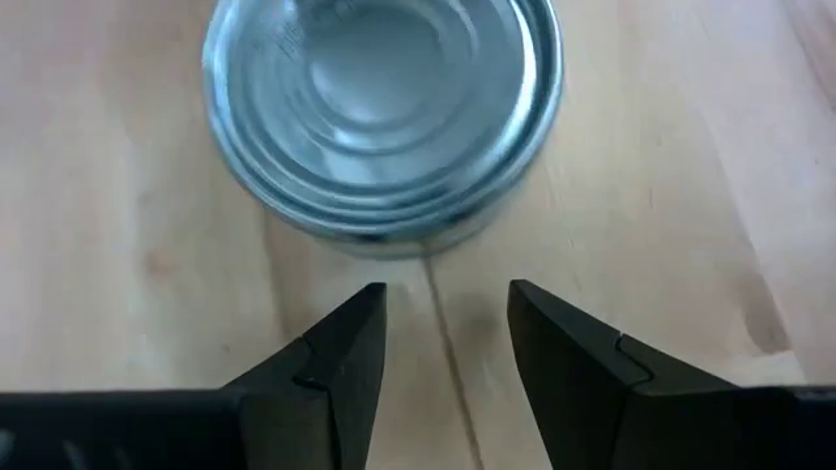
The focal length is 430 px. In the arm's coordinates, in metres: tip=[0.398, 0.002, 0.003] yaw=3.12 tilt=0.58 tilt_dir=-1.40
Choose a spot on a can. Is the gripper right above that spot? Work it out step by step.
Can: at (385, 110)
Spot straight below the gripper: (459, 307)
Offset right in the picture: about -0.015 m
Offset up in the picture: about 0.042 m
Picture right, in the arm's axes = (cos(yaw), sin(yaw)) = (cos(3.12), sin(3.12)) = (-1.000, 0.022)
Picture up, in the arm's axes = (-sin(yaw), cos(yaw)) = (-0.022, -1.000)
Move = offset right * picture right + offset up * picture up = -0.015 * (-1.000, 0.022) + 0.042 * (-0.022, -1.000) = (0.014, -0.042) m
Goal = tip + move = (0.398, 0.002) + (0.014, -0.042) = (0.412, -0.040) m
Length of the move = sqrt(0.014^2 + (-0.042)^2) = 0.044 m
Lined up (within 0.02 m)? 0.044 >= 0.02, so no
